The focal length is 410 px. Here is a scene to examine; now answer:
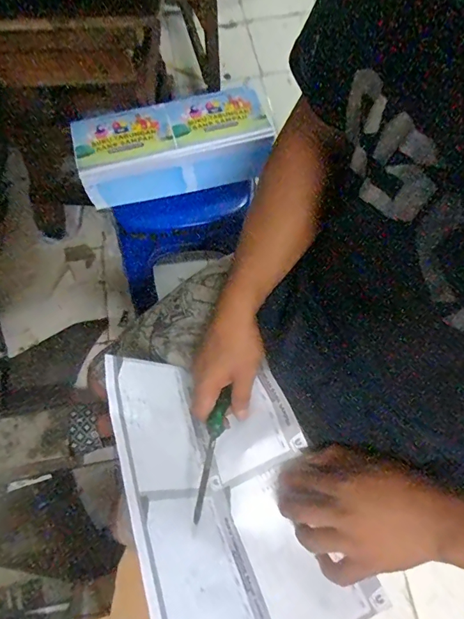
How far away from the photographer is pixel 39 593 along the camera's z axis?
856mm

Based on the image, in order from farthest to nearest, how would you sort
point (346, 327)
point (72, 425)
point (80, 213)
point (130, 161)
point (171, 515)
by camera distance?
point (80, 213), point (72, 425), point (130, 161), point (346, 327), point (171, 515)

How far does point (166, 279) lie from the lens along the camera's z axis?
3.549ft

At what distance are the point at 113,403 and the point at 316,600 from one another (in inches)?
10.52

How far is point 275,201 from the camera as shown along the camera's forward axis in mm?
415

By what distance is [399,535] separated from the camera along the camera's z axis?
0.336 m

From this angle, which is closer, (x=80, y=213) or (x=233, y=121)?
(x=233, y=121)

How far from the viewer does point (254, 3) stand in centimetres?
157.9

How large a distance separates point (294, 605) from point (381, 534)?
0.118 metres

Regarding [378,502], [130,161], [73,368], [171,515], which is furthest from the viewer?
[73,368]

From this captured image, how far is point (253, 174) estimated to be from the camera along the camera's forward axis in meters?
0.697

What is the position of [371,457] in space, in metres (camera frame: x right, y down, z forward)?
(0.125, 0.133, 0.371)

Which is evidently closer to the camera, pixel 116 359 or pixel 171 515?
pixel 171 515

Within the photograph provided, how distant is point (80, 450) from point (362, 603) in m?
0.695

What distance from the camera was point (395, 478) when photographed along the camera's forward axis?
35.0 cm

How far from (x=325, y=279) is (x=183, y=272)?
0.703 metres

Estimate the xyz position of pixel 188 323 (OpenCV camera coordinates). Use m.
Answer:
(-0.054, 0.018, 0.503)

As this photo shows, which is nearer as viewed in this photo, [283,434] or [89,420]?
[283,434]

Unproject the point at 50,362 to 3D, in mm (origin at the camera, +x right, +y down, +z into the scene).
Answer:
(-471, 138, 1067)

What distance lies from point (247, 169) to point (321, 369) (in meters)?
0.403

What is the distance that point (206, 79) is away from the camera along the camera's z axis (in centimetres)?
131.6

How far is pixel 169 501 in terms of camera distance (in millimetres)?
388

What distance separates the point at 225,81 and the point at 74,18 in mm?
907
